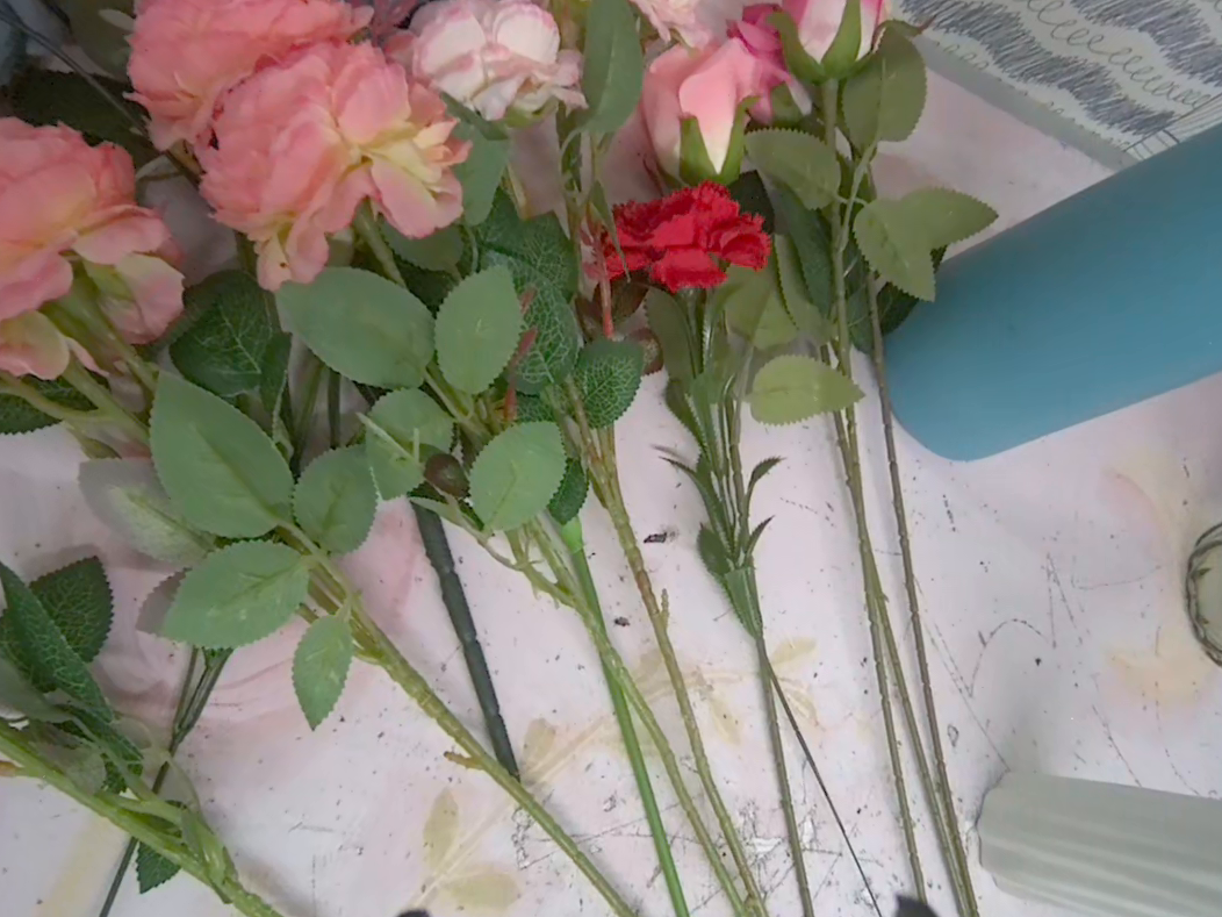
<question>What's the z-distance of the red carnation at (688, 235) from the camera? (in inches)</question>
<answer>Close to 12.1in.</answer>
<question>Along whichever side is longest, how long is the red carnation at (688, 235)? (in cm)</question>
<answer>6.4cm end to end.</answer>
